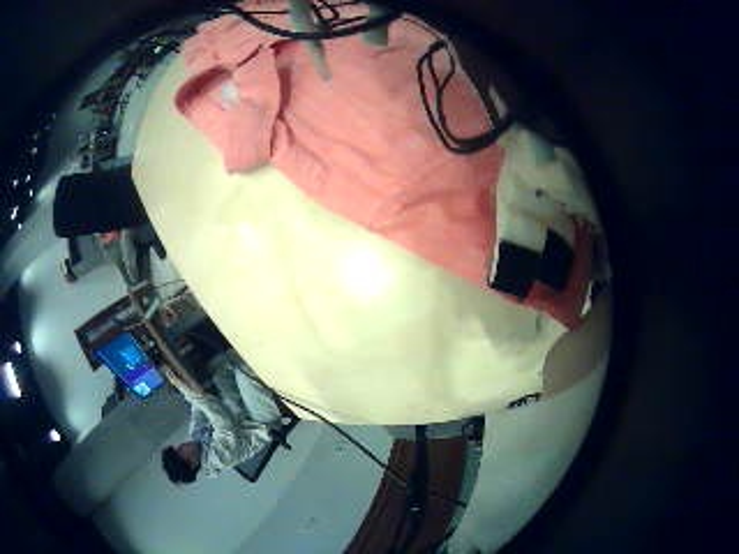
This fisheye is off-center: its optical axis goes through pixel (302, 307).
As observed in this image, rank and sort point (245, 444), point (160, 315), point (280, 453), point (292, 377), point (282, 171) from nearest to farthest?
point (282, 171) → point (292, 377) → point (245, 444) → point (280, 453) → point (160, 315)

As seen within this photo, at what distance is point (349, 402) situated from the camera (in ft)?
0.752

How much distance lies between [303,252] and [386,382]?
16.4cm

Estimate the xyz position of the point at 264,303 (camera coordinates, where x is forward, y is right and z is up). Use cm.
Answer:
(20.8, -4.6, 0.4)

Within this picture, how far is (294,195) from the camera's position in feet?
0.399

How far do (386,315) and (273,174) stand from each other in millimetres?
151

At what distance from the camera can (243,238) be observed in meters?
0.171

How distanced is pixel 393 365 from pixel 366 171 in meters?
0.169

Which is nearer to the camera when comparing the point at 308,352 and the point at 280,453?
the point at 308,352

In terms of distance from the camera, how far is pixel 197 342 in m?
1.595

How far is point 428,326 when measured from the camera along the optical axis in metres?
0.121

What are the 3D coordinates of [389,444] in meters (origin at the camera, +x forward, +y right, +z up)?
(1.111, 0.734, -1.164)

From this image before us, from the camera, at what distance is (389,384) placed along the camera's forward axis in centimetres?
17.3

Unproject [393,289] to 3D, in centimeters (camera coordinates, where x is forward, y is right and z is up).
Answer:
(12.3, 7.0, 1.3)

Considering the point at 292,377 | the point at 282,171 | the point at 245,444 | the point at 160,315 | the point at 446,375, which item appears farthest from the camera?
the point at 160,315

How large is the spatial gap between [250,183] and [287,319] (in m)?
0.148

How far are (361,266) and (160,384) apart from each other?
212.6 cm

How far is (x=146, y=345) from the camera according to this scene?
1.196m

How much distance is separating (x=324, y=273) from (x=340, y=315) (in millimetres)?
43

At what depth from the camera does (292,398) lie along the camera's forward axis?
31.7cm

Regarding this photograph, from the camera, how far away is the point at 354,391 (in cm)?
21.0

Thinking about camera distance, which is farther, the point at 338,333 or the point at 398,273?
the point at 338,333
